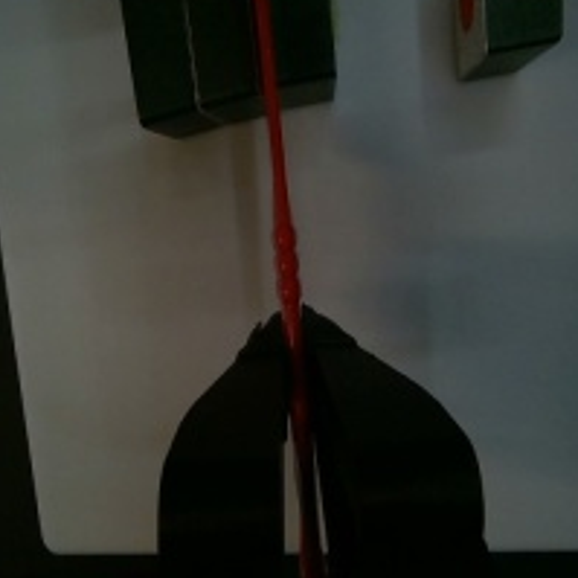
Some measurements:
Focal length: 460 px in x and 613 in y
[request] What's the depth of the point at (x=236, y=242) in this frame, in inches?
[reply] About 7.5 in.
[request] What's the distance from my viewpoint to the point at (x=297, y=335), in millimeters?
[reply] Its depth is about 113 mm.
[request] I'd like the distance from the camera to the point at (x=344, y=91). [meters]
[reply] About 0.176 m.
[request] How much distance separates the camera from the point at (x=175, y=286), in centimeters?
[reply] Close to 19.7 cm.
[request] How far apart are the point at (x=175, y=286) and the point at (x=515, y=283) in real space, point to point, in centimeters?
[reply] Straight line: 13.7 cm.
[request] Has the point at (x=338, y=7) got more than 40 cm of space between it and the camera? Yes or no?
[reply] No.
